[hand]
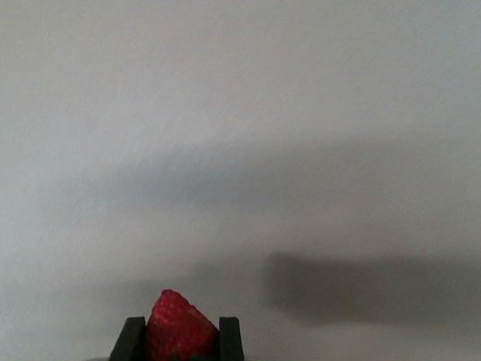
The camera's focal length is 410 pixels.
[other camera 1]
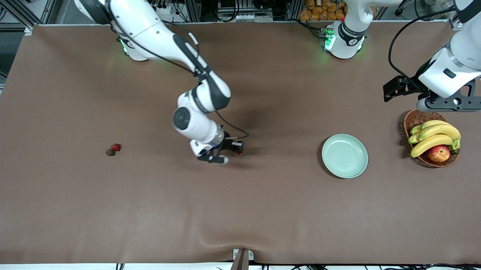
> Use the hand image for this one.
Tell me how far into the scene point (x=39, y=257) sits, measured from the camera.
25.2 centimeters
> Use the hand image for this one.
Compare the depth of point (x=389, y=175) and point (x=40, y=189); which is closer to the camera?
Point (x=389, y=175)
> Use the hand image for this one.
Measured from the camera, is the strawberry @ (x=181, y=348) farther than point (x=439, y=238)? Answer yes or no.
No
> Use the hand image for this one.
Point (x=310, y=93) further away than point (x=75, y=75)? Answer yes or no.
No
